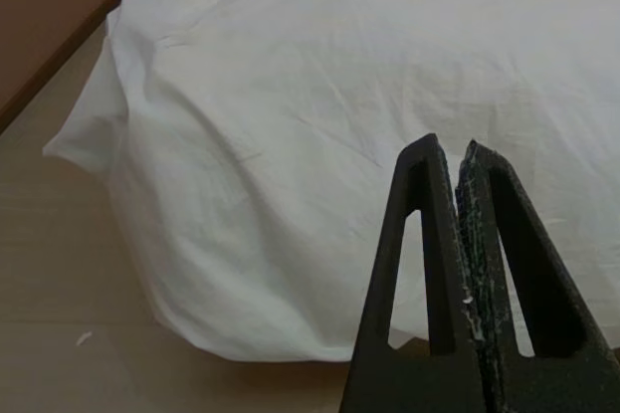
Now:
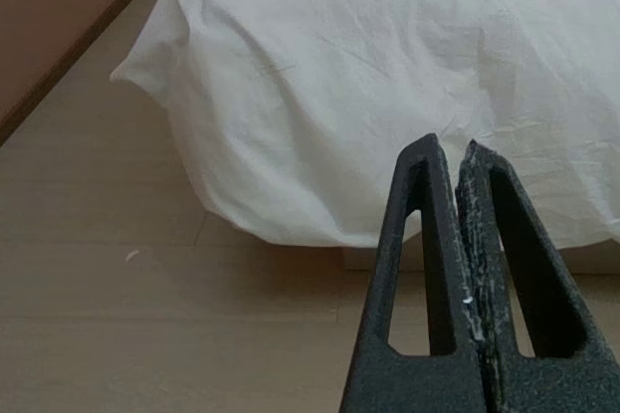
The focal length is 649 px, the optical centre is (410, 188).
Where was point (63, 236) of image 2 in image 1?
[5, 313]
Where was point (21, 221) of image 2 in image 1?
out of view
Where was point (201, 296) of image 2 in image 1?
[161, 392]
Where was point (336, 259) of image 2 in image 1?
hidden
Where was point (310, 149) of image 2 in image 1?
[280, 253]
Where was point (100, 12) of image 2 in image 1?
[65, 38]
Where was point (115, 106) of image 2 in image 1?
hidden
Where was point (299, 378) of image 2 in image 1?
out of view
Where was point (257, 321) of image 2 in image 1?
out of view
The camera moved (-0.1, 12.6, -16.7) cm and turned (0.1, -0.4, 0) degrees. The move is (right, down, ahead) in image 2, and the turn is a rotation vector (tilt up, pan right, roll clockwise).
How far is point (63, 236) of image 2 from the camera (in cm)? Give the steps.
In image 1: (5, 313)
Lens distortion: small
Without the rotation = (5, 313) rotated by (-0.1, 0.4, 0) degrees = (11, 314)
Parallax in y = 314 - 236 = 78 px
Pixels from centre = 314 - 188 = 126 px
Depth = (focal length * move down - pixels from centre * move ahead) / parallax = (649 * 12.6 - 126 * (-16.7)) / 78 = (8177.4 - (-2104.2)) / 78 = 10281.6 / 78 = 131.8 cm
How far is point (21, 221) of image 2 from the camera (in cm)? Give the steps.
In image 1: out of view, so can't triangulate
Estimated depth: about 133.4 cm
